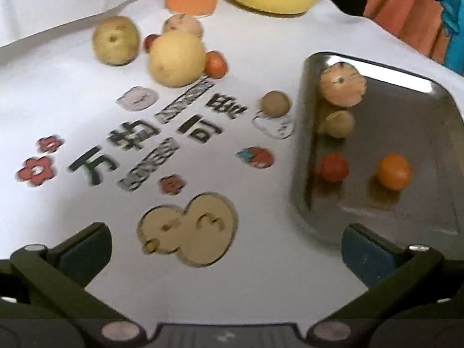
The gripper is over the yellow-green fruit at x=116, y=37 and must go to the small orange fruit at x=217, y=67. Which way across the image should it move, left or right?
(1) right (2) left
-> 1
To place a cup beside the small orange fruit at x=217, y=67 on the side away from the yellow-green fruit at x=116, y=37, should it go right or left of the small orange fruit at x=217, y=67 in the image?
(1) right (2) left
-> 1
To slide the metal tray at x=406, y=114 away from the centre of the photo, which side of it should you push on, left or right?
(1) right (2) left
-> 2
